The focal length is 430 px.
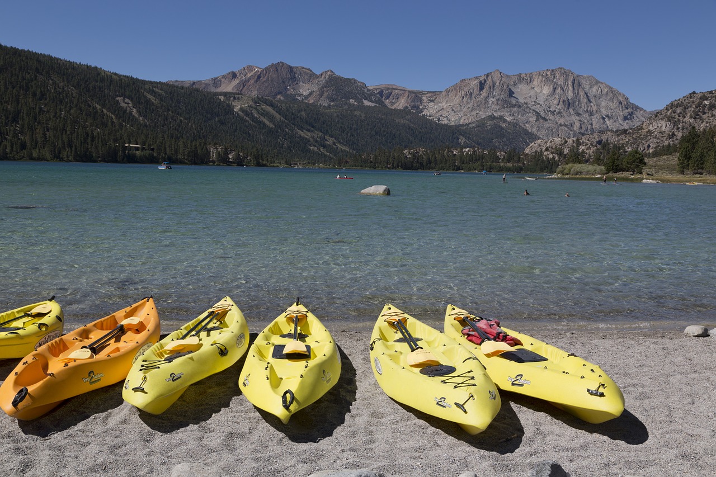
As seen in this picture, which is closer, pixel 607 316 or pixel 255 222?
pixel 607 316

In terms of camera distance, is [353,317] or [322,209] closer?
[353,317]

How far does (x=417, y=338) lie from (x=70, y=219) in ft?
82.9

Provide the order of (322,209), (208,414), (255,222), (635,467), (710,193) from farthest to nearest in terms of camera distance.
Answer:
(710,193) → (322,209) → (255,222) → (208,414) → (635,467)

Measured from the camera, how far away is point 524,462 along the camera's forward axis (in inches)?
218

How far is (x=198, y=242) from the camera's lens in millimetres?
20016

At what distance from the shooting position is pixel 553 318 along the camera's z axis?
11.5m

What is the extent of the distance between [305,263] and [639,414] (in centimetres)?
1200

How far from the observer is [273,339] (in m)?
8.22

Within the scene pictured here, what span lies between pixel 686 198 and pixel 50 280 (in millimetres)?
70750

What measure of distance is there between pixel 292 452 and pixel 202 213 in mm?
28100

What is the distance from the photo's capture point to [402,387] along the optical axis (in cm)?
656

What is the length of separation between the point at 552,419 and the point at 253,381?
4.60m

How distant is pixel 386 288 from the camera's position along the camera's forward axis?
13.7 meters

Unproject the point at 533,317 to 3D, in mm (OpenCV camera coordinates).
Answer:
(4712, 2113, 11523)

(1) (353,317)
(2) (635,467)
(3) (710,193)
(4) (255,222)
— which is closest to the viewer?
(2) (635,467)

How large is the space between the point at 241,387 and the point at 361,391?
2.01 meters

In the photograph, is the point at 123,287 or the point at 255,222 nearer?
the point at 123,287

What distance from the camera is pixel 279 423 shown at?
6.32 m

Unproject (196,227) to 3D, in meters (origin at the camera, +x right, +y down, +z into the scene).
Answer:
(-9.11, -0.60, 24.30)

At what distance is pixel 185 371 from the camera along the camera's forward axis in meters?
6.65

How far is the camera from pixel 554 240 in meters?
23.1

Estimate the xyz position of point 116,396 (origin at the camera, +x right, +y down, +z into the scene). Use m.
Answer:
(-3.91, 2.56, 6.96)
